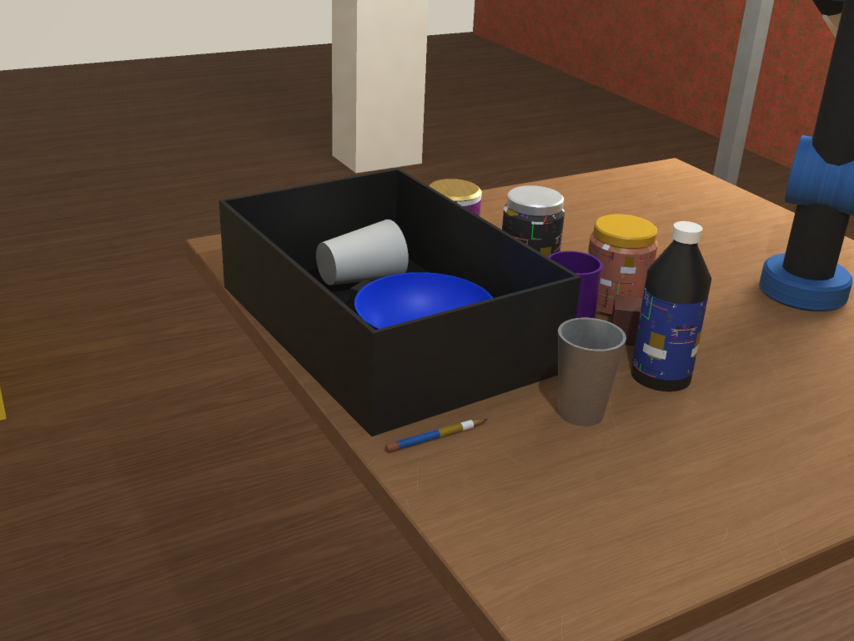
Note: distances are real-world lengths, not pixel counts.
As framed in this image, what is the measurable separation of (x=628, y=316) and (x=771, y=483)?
0.28m

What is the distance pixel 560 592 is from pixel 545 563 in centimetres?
3.4

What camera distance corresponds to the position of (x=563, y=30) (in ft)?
17.57

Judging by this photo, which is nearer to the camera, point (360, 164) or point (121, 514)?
point (121, 514)

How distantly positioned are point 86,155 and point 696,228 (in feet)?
11.09

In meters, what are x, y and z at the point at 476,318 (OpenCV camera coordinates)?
(0.051, -0.002, 1.005)

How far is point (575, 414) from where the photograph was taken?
3.353 ft

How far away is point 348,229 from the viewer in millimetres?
1334

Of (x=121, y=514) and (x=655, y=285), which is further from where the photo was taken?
(x=121, y=514)

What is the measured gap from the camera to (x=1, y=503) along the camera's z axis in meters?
2.06

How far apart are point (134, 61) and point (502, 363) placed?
4708 mm

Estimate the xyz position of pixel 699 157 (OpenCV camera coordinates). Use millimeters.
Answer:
(1173, -702, 4240)

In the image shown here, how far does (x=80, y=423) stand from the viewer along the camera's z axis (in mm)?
2328

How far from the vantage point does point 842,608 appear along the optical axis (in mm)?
1899

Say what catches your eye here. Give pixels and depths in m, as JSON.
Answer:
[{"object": "pen", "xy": [432, 435], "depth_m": 0.990}, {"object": "jar", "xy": [622, 256], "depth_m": 1.199}]

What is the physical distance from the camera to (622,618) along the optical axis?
79.1cm

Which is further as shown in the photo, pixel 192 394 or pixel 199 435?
pixel 192 394

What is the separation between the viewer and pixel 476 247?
121.6 cm
